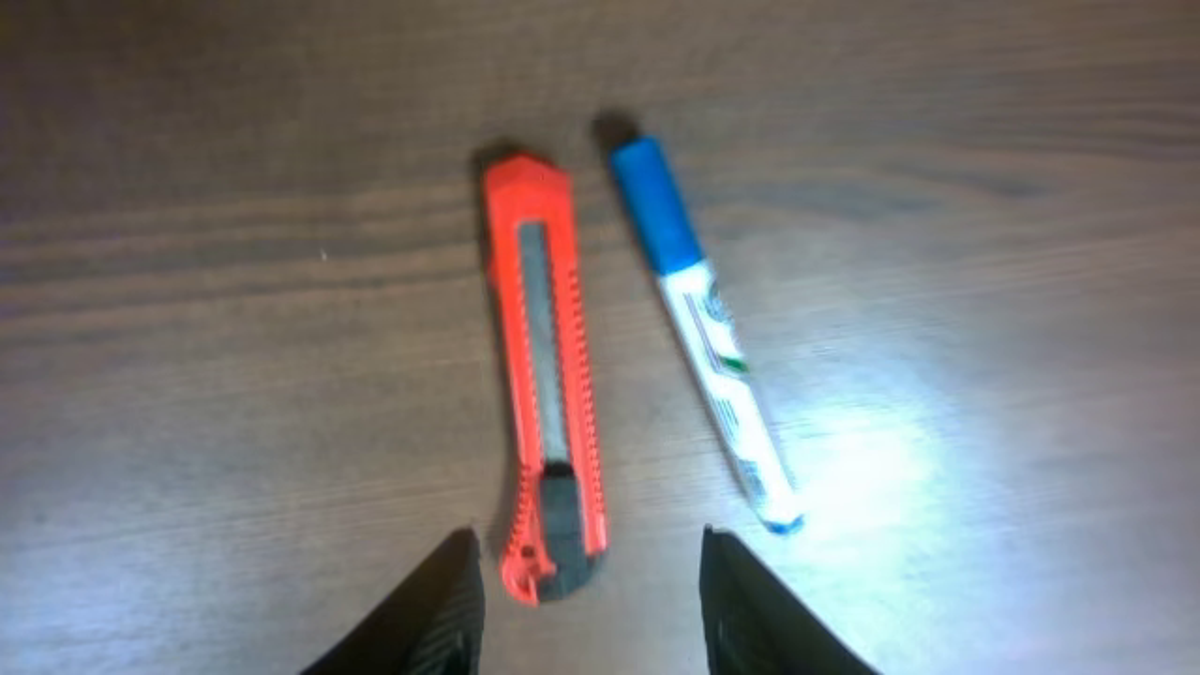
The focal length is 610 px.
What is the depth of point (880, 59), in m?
0.178
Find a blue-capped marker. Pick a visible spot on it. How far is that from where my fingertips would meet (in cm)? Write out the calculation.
Where the fingertips would meet: at (593, 559), depth ≈ 9.5 cm
Blue-capped marker: at (702, 319), depth ≈ 18.2 cm
Ahead = object depth - fingertip depth = 18.2 - 9.5 = 8.7 cm
Right of the fingertips ≈ 3.2 cm
Down from the fingertips ≈ -4.0 cm
Straight-line distance = √(ahead² + right² + down²) = √(8.7² + 3.2² + (-4.0)²) = 10.1 cm
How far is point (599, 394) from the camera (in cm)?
20.1
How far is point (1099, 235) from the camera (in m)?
0.200
